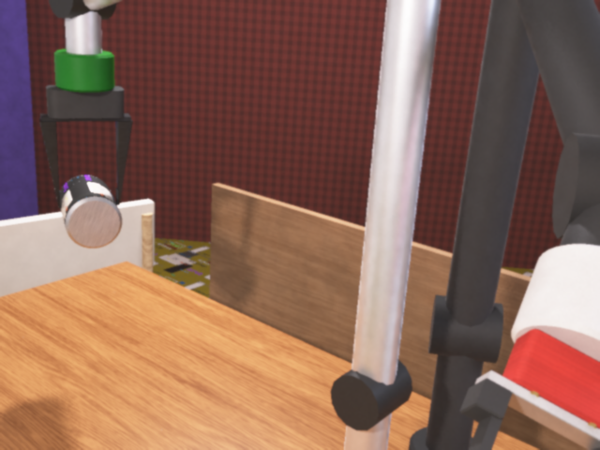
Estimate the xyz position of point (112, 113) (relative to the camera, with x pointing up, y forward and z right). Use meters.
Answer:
(0.148, 0.893, -0.250)

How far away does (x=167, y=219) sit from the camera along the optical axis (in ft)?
12.62

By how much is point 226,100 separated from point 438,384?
2992 millimetres

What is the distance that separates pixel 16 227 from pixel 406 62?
112.7cm

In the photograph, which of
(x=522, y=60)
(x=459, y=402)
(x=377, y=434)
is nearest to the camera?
(x=522, y=60)

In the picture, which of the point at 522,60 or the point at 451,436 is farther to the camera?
the point at 451,436

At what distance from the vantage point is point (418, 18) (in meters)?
0.55

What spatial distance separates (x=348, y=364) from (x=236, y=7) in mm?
2759

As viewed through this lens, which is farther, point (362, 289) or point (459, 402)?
point (459, 402)

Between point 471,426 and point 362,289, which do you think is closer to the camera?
point 362,289

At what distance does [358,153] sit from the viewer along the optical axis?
3.65 meters

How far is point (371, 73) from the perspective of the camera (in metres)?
3.52

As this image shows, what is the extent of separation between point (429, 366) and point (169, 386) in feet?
1.79

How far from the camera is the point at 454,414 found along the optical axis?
2.628 ft

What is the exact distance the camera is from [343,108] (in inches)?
141.14

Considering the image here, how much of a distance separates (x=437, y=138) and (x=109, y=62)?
2.92 metres

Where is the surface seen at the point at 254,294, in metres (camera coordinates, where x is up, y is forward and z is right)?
(-0.166, 1.596, -0.108)

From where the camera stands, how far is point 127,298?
50.35 inches

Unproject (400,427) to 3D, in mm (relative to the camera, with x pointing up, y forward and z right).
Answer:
(-283, 935, 140)

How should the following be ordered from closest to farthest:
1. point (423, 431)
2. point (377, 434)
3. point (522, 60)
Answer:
point (522, 60) < point (377, 434) < point (423, 431)

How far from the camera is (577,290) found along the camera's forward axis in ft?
1.22

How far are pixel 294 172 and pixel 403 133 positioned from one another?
314.4 centimetres

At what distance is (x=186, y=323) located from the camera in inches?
47.03
